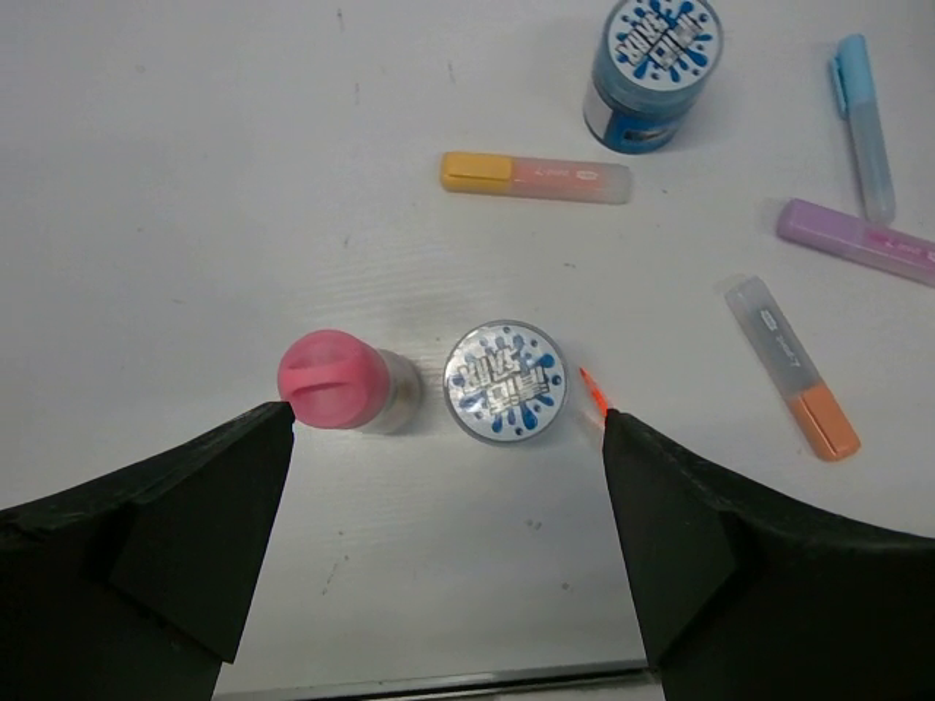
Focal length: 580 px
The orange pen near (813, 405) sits twenty-seven centimetres from the gripper's fingertips.
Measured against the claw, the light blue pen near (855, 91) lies right.
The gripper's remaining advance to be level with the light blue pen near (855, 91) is twenty-six centimetres.
